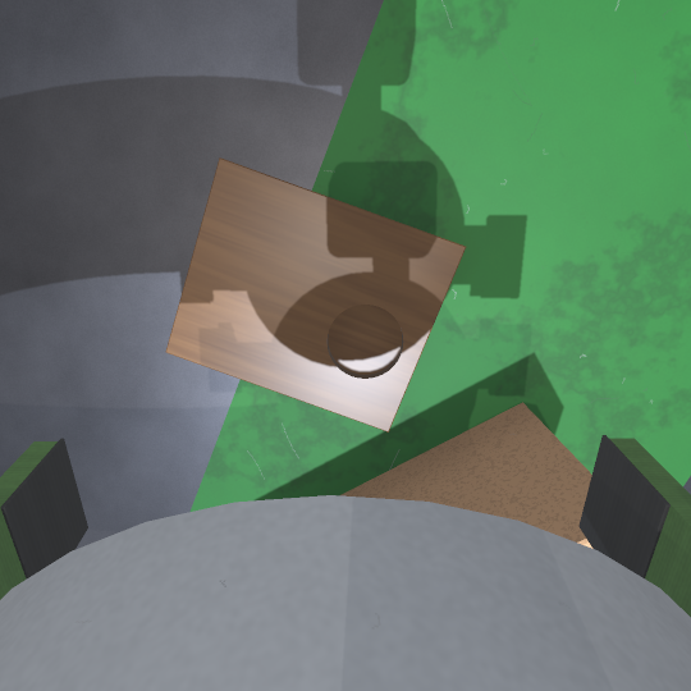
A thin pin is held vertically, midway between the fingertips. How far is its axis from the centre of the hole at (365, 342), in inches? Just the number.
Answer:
0.4
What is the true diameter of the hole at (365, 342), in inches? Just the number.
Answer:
1.3
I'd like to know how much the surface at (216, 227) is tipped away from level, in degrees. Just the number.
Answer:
0
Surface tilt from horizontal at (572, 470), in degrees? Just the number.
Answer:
90
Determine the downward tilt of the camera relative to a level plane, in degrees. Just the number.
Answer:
77
